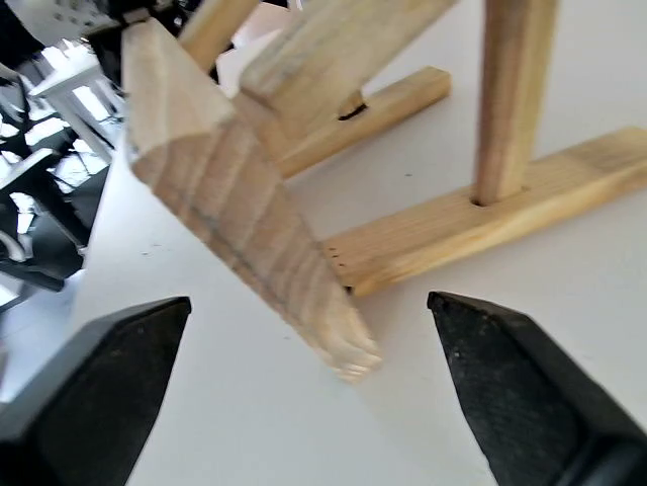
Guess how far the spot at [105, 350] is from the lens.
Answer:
Approximately 6.2 cm.
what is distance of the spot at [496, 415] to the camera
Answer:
Approximately 6.8 cm.
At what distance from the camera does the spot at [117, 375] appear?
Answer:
Approximately 6.5 cm.
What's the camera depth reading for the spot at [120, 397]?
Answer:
Approximately 6.6 cm.
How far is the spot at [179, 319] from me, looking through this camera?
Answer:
Approximately 9.4 cm.
